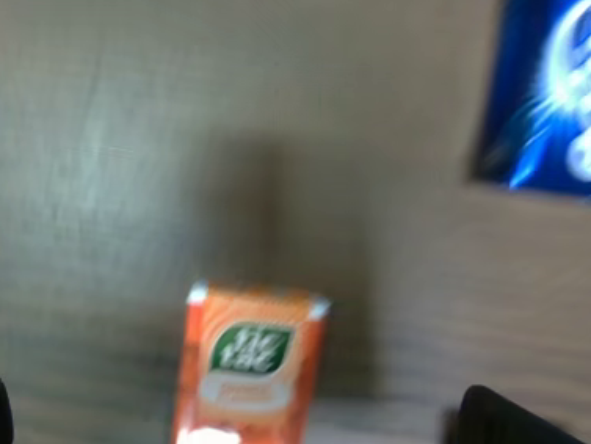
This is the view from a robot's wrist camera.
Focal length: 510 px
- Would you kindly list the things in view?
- Tic Tac box, shiny blue packet, dark gripper tips, tabletop
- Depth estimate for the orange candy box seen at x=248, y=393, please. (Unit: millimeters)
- 138mm
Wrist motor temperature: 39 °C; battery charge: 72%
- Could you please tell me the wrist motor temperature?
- The wrist motor temperature is 39 °C.
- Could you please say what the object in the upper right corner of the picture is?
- It is a shiny blue packet with some white markings, only partly in view.
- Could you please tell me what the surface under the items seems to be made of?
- Wood or wood-look material
